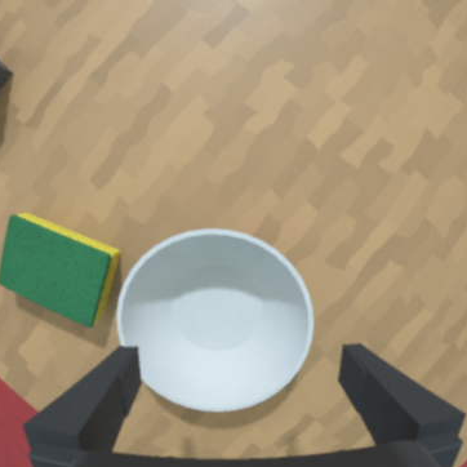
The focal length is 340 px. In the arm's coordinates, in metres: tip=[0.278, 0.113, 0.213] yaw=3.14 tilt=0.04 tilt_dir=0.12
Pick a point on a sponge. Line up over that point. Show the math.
Sponge: pixel (57, 268)
Spot straight below the gripper: (239, 286)
Error right in the picture: about -0.126 m
Error up in the picture: about 0.015 m
Picture right, in the arm's axes = (cos(yaw), sin(yaw)) = (cos(3.14), sin(3.14)) = (-1.000, 0.002)
Picture up, in the arm's axes = (-sin(yaw), cos(yaw)) = (-0.002, -1.000)
Move = error right * picture right + error up * picture up = -0.126 * (-1.000, 0.002) + 0.015 * (-0.002, -1.000) = (0.126, -0.015) m
Goal = tip + move = (0.278, 0.113) + (0.126, -0.015) = (0.404, 0.098) m
Distance to move = sqrt(0.126^2 + (-0.015)^2) = 0.127 m
Lined up already (within 0.02 m)? 0.127 >= 0.02, so no
